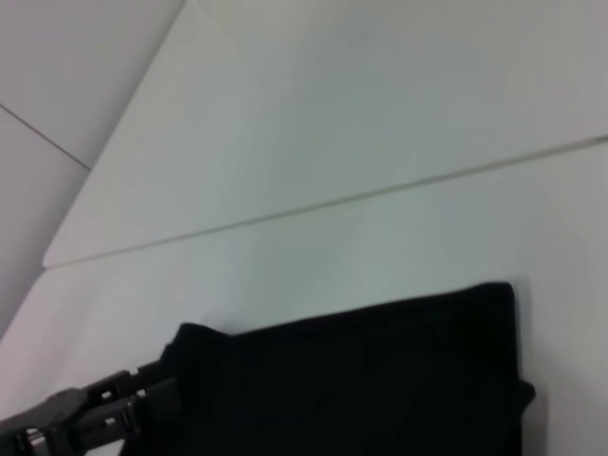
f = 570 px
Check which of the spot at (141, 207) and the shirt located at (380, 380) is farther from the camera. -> the spot at (141, 207)
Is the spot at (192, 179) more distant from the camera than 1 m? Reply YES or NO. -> NO
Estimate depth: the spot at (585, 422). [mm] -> 248 mm
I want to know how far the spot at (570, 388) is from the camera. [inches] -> 10.2 in
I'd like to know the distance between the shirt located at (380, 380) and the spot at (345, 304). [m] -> 0.069 m
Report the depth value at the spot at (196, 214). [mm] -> 580 mm
